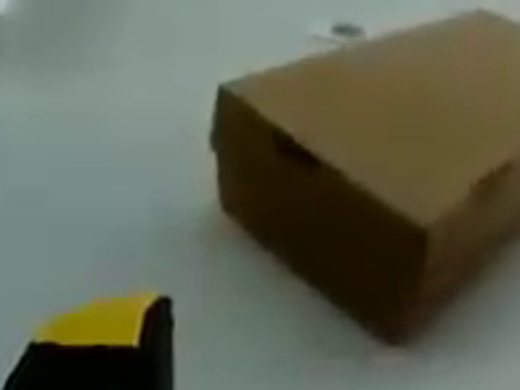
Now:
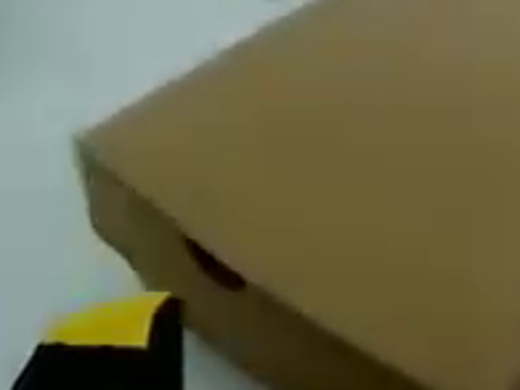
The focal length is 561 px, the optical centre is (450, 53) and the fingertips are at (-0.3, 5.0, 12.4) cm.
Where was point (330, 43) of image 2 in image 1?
[366, 74]
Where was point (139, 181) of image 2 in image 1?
[260, 105]
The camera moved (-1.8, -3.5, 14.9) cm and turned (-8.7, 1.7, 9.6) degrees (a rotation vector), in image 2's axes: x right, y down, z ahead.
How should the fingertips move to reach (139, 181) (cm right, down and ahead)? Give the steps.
In image 1: (260, 105)
Lens distortion: too large to triangulate
Depth by eye ~ 14.4 cm
Right of the camera ~ -9.2 cm
Down from the camera ~ 3.8 cm
Offset = (right, down, depth) - fingertips = (-9.2, 3.8, 14.4) - (-0.3, 5.0, 12.4) = (-8.9, -1.2, 2.0) cm
Between the fingers? no
